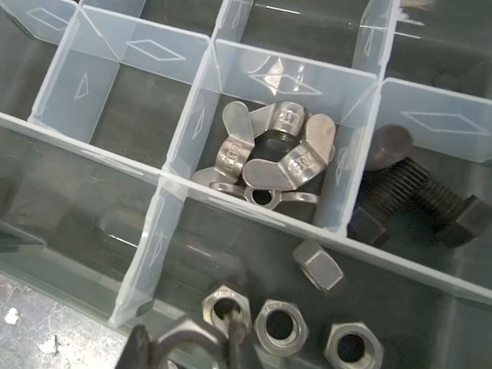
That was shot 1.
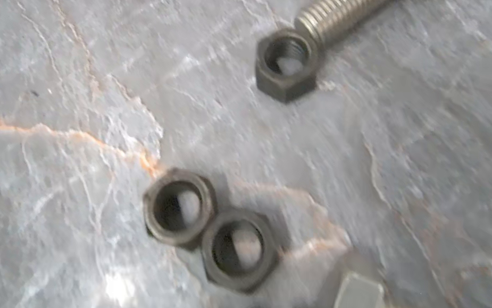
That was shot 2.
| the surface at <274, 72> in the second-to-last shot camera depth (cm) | 15.2 |
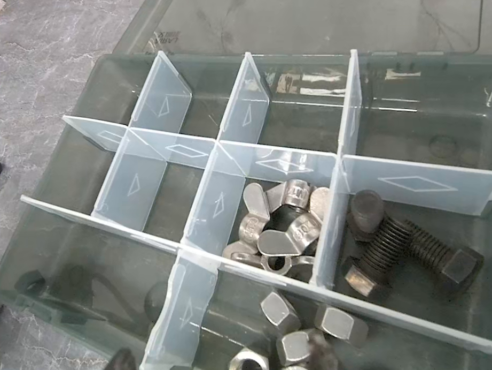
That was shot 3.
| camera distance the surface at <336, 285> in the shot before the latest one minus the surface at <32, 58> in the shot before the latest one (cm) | -5.0 |
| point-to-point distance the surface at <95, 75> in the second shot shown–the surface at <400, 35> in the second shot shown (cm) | 11.6 |
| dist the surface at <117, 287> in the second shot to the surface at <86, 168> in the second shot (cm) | 4.0 |
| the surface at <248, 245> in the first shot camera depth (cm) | 17.7 |
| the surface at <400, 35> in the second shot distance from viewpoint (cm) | 13.1 |
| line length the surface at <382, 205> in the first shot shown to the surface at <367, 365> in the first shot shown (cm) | 6.9 |
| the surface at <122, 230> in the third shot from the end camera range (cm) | 17.8 |
